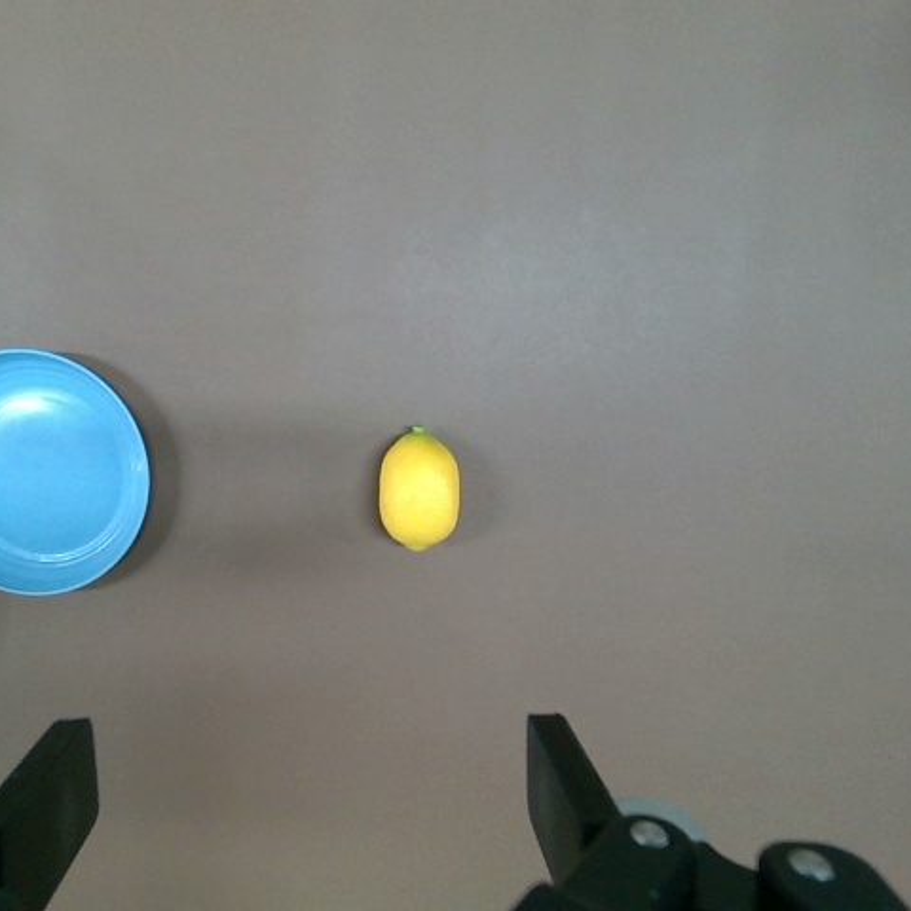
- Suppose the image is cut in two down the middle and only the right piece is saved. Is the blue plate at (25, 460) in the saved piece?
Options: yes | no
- no
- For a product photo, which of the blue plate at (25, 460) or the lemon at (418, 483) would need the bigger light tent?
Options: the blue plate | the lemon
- the blue plate
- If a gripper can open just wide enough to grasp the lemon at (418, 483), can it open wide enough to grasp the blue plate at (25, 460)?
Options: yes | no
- no
